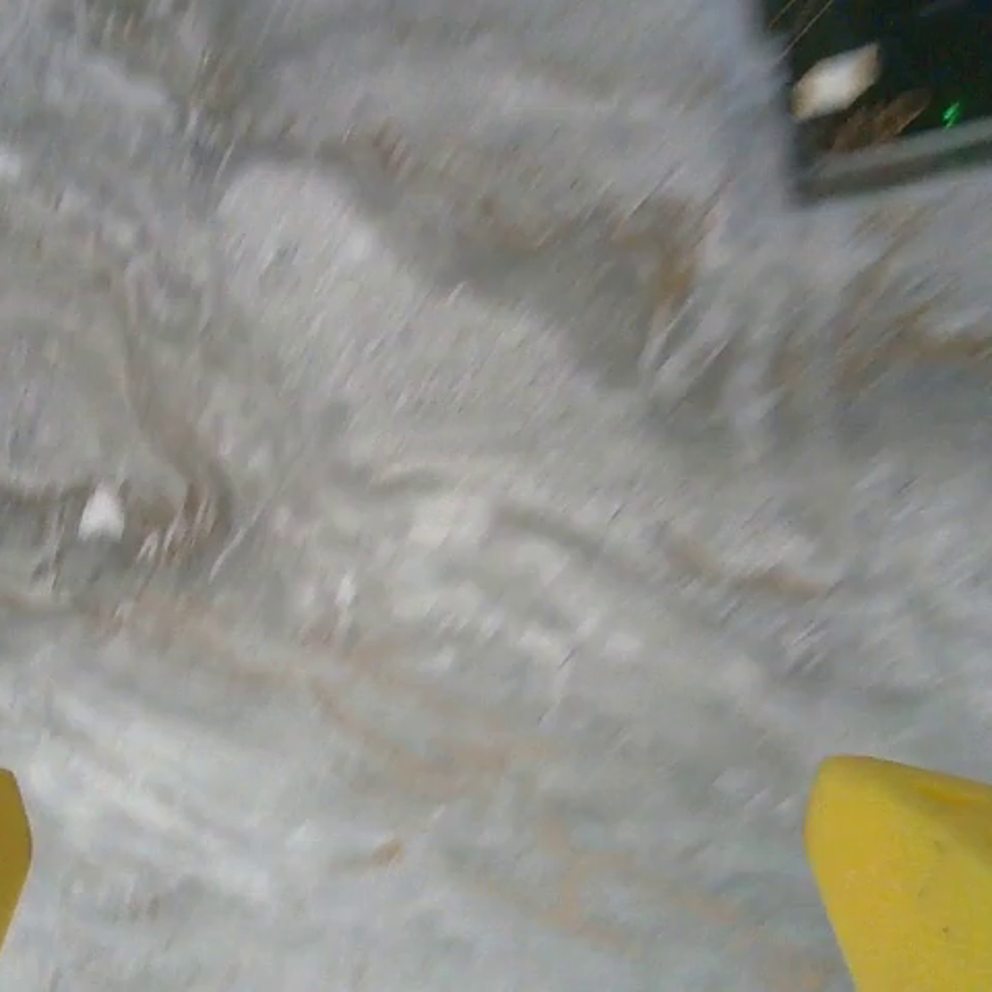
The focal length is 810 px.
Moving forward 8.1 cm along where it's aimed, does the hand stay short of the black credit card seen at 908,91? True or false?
True
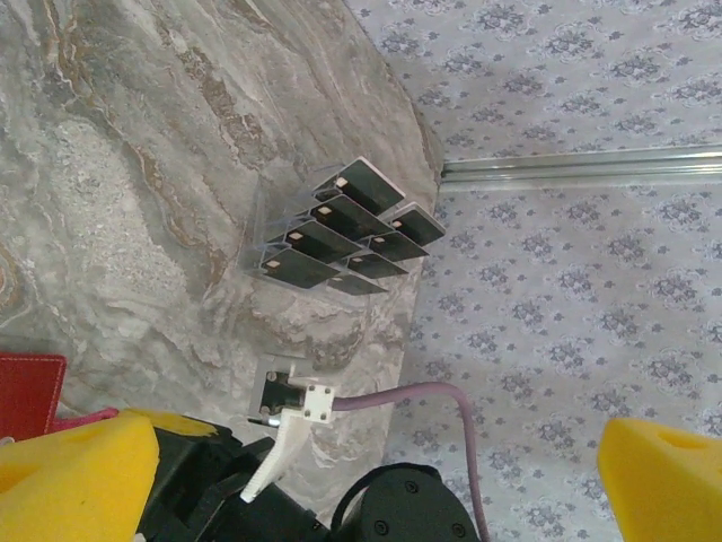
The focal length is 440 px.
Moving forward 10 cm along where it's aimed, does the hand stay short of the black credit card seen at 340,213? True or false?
True
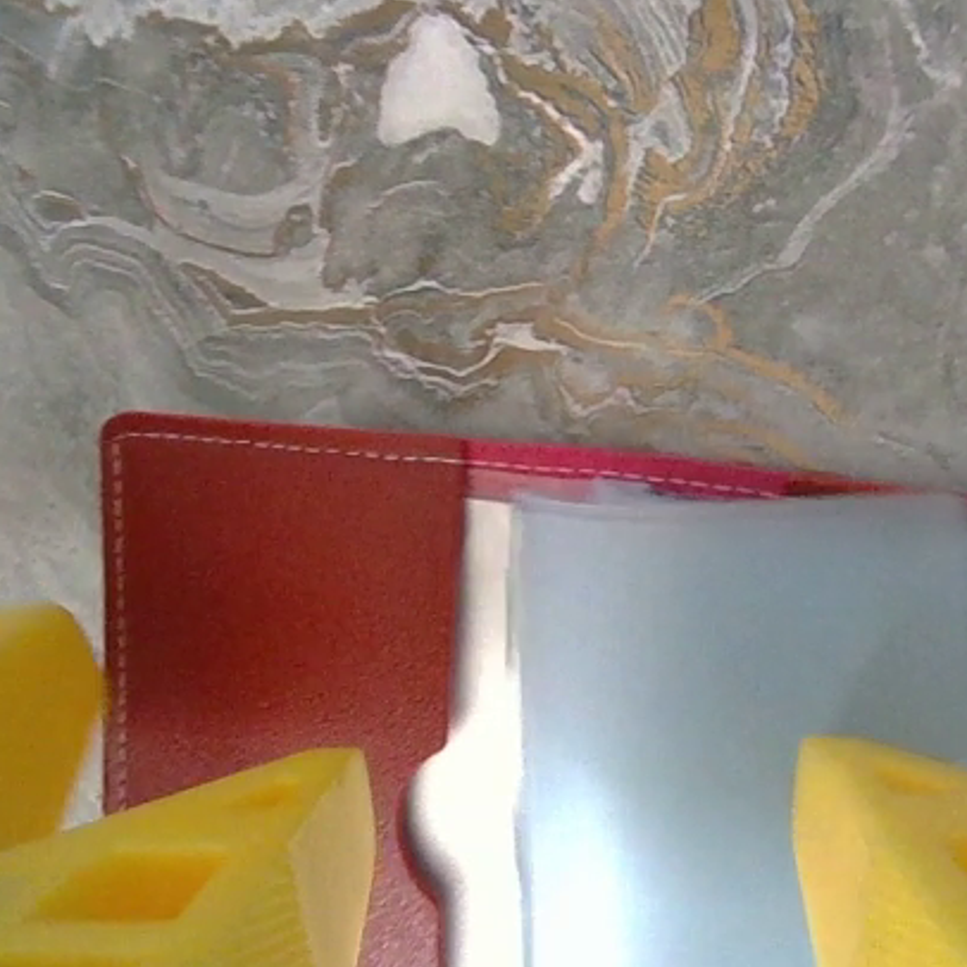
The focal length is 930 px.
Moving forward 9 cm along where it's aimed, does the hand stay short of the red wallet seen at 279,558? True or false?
False
